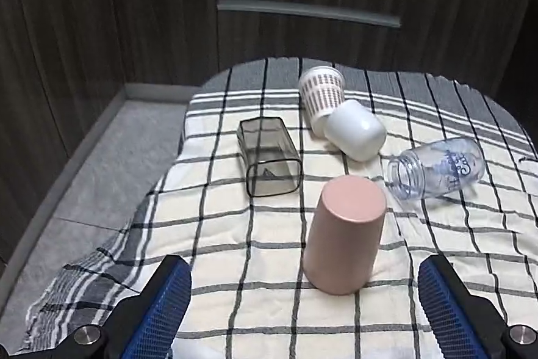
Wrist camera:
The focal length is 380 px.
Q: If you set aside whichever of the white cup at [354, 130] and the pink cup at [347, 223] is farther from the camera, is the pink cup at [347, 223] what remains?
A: yes
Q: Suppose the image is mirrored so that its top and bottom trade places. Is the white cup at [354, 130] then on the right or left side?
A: right
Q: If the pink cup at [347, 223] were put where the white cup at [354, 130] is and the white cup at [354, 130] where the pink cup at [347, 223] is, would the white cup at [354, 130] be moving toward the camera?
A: yes
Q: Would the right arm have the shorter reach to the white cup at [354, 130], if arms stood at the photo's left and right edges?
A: yes
